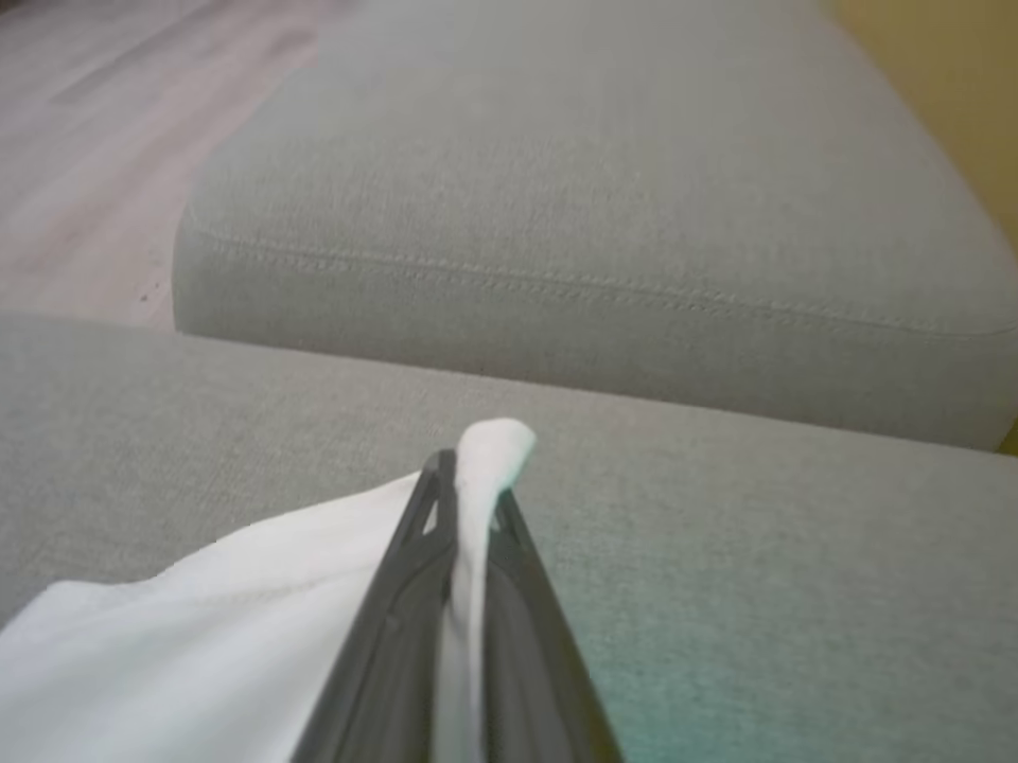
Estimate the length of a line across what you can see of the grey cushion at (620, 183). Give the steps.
True size ≈ 50.1 cm
Edges: (241, 129), (1002, 239)
Apparent size = √((1002 − 241)² + (239 − 129)²) = 769 px
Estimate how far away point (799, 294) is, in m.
0.272
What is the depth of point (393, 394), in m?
0.193
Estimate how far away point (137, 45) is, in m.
1.476
